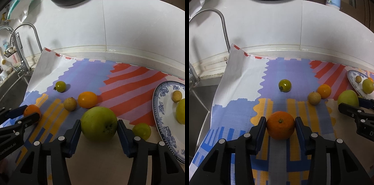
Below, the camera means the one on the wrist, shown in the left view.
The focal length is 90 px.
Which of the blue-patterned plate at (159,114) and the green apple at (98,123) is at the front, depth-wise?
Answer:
the green apple
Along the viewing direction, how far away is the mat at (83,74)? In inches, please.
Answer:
10.0 inches
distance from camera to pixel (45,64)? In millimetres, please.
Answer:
290 millimetres
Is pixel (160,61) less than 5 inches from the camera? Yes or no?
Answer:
no
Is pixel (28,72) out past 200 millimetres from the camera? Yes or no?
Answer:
yes
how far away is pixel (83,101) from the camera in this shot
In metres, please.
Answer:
0.152 metres
